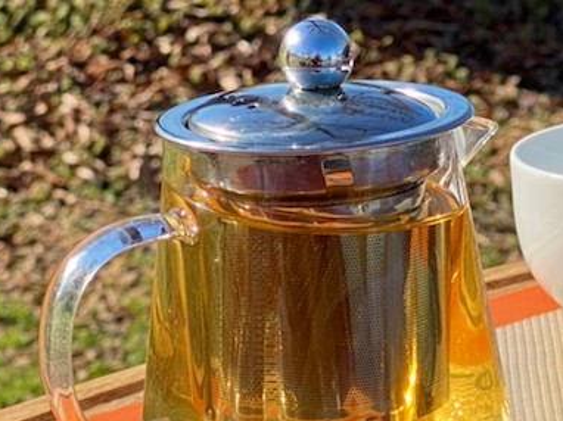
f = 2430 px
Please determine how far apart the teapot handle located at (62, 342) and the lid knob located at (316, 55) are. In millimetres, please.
It's about 99 mm.
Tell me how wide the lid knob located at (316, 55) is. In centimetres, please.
About 1.9 cm.
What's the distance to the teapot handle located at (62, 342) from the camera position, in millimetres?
Its depth is about 626 mm.
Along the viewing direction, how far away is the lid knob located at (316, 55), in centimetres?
The lid knob located at (316, 55) sits about 63.1 cm away.
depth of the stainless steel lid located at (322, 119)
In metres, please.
Approximately 0.621 m.
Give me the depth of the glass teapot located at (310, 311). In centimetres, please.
63.8 cm from the camera.
